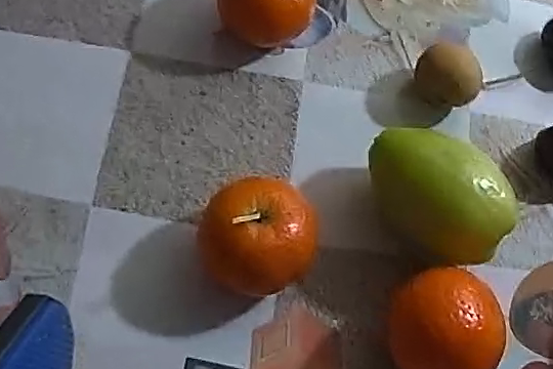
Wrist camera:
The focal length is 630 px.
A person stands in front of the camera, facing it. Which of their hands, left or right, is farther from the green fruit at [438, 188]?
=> right
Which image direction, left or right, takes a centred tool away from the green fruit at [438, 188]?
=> left
